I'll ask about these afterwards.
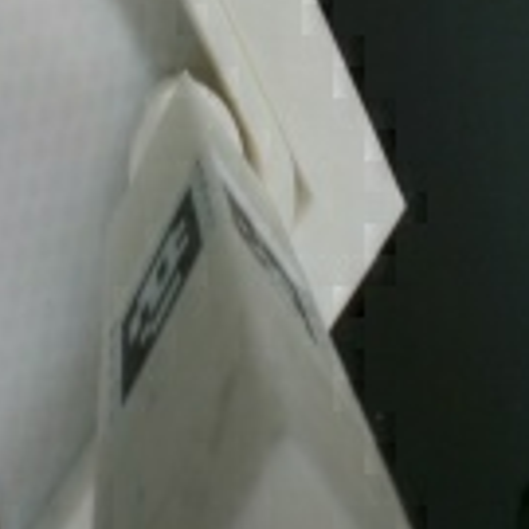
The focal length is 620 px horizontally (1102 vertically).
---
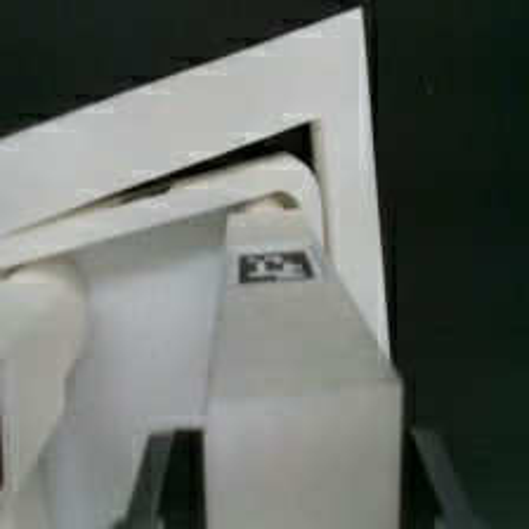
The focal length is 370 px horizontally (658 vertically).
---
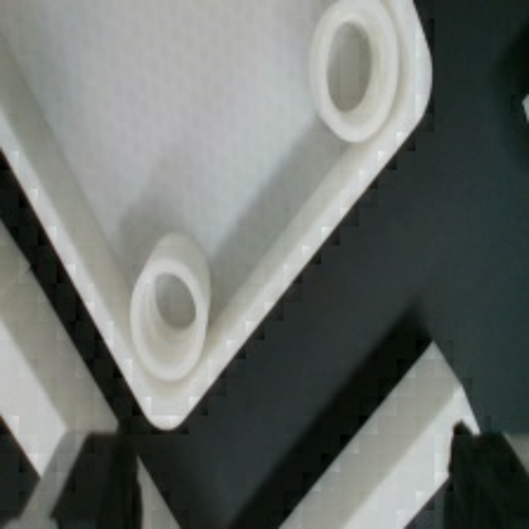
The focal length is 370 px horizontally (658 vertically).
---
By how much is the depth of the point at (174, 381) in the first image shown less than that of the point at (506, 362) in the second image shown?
4.7 inches
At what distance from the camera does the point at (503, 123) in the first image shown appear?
roughly 8.6 inches
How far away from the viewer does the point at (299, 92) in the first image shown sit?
roughly 6.8 inches
